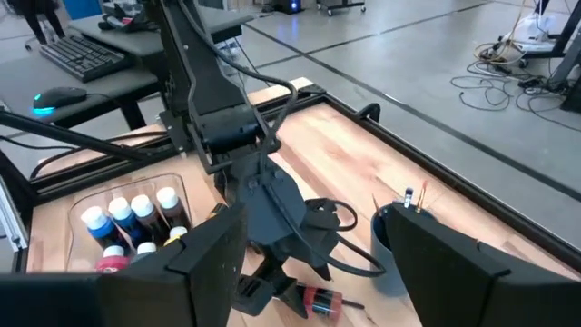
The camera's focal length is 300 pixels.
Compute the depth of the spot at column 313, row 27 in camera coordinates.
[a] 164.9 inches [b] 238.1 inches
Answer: a
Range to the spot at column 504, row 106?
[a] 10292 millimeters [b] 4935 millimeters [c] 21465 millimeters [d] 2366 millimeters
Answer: d
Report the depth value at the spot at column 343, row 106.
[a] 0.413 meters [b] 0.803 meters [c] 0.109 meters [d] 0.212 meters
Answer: b
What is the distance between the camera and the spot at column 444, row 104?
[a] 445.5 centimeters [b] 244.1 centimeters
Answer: b
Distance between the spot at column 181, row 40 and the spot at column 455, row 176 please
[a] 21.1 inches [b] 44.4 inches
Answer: a
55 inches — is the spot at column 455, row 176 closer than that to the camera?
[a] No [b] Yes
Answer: b
